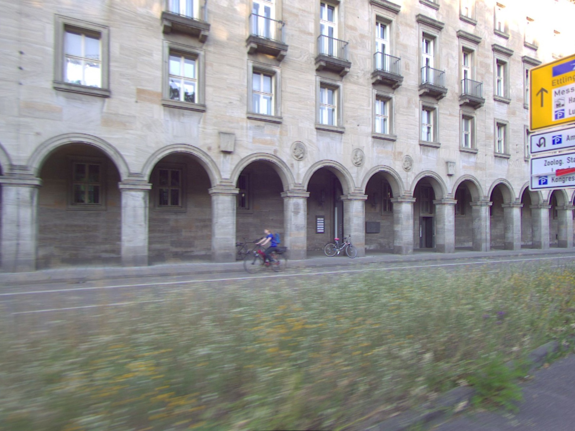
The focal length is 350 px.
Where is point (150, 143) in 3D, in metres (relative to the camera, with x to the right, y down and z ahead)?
(-5.45, -2.76, 14.31)

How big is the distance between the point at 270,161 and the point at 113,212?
7722 mm

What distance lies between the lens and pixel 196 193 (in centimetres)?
1858

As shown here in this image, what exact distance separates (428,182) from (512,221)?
6494 mm

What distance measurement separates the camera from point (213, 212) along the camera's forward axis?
15.4 m

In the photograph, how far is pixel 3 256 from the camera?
14.9 meters

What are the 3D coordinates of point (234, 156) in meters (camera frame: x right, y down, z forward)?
(-2.37, -2.52, 15.91)

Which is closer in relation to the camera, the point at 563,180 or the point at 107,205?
the point at 563,180

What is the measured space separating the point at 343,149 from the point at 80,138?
11.9 meters

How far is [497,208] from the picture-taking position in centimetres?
3025

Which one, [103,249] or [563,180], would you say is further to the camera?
[103,249]

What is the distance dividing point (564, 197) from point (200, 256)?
29808 mm

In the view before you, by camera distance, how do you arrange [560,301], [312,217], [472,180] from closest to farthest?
1. [560,301]
2. [312,217]
3. [472,180]

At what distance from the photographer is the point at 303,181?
17.4 meters

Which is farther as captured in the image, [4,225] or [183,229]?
[183,229]

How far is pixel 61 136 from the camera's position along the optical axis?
1294cm

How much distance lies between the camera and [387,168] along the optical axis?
788 inches

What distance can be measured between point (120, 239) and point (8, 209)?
5106 millimetres

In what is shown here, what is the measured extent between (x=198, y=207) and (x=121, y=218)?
16.8 feet

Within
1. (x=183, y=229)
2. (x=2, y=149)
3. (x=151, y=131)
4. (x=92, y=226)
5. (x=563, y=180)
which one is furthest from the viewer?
(x=183, y=229)

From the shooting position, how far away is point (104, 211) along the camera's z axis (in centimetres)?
1662

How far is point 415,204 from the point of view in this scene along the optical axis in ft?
84.4

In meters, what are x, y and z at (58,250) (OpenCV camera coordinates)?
(-10.01, 1.47, 15.75)
